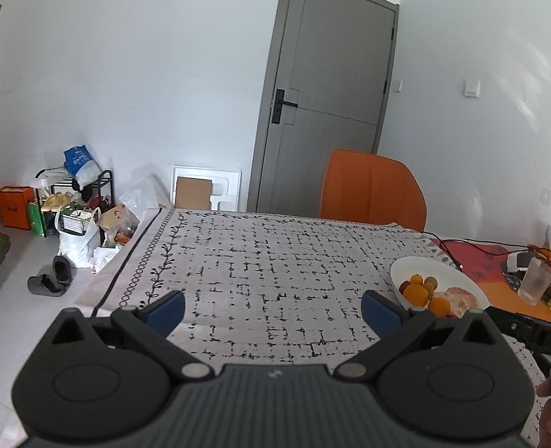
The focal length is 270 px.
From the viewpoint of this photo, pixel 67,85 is 1.30 m away.
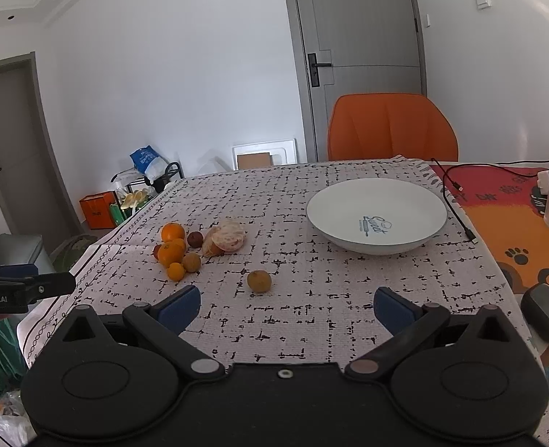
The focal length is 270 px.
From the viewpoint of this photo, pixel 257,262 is 0.36 m away.
